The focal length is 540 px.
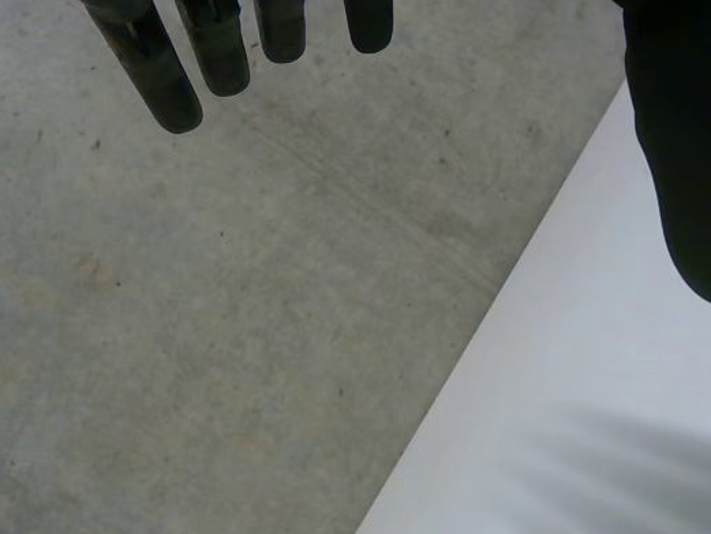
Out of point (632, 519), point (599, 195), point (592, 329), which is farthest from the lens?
point (599, 195)

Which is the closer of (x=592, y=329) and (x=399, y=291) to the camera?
(x=592, y=329)

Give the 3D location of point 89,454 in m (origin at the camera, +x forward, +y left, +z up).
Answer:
(0.578, 0.277, -0.195)

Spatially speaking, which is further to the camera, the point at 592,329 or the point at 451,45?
the point at 451,45

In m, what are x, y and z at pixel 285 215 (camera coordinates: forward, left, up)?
(0.636, 0.081, 0.061)

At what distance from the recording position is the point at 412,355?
642mm

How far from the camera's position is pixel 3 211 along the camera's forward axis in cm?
59.0

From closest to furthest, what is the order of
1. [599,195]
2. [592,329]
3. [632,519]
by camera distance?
[632,519] → [592,329] → [599,195]

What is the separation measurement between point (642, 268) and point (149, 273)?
504mm

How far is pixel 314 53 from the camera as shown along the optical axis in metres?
0.662

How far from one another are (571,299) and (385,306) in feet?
0.706

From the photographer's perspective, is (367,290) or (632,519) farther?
(367,290)

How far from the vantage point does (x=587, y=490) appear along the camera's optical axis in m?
0.368

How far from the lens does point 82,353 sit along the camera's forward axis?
0.587 m

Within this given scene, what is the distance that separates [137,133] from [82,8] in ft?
0.523

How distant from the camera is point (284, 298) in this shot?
0.625 m

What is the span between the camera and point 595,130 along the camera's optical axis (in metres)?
0.707

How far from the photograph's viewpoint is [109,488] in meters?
0.578

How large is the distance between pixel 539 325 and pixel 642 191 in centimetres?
17.3

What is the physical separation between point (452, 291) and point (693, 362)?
321 millimetres

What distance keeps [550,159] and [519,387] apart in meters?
0.340

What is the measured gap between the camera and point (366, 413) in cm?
62.6

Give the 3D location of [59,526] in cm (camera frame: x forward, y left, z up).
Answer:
(56.8, 30.0, -26.4)
